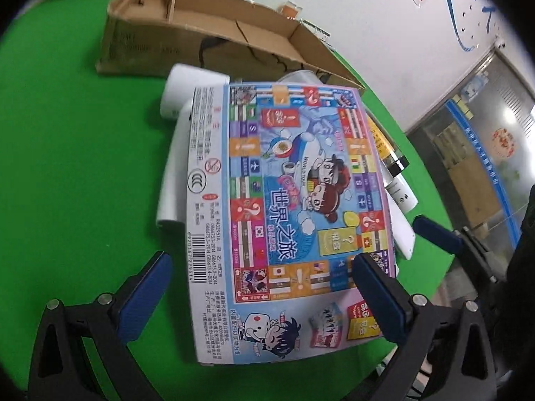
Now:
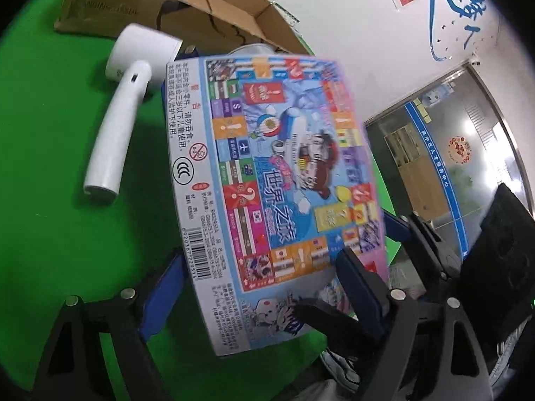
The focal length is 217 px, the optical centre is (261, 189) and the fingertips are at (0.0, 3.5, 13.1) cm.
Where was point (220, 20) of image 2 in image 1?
[259, 50]
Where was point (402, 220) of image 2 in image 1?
[454, 233]
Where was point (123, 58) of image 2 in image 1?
[176, 98]
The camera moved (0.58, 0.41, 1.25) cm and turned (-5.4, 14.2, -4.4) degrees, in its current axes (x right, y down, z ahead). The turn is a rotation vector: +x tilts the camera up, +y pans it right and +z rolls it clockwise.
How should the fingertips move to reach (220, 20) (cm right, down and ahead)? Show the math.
Same point in image 1: (259, 50)
Lens distortion: too large to triangulate
Depth by eye ≈ 17.9 cm
Right of the camera ≈ -4.5 cm
Down from the camera ≈ -18.3 cm
Offset = (right, down, depth) - fingertips = (-4.5, -18.3, 17.9) - (0.0, 3.5, 13.1) = (-4.5, -21.8, 4.8) cm
Would the fingertips close on that exact spot? no
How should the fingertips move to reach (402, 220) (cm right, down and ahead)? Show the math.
Same point in image 1: (454, 233)
Lens distortion: too large to triangulate
Depth by eye ≈ 14.9 cm
Right of the camera ≈ 11.5 cm
Down from the camera ≈ 2.6 cm
Offset = (right, down, depth) - fingertips = (11.5, 2.6, 14.9) - (0.0, 3.5, 13.1) = (11.5, -0.9, 1.8) cm
Would the fingertips close on that exact spot? no
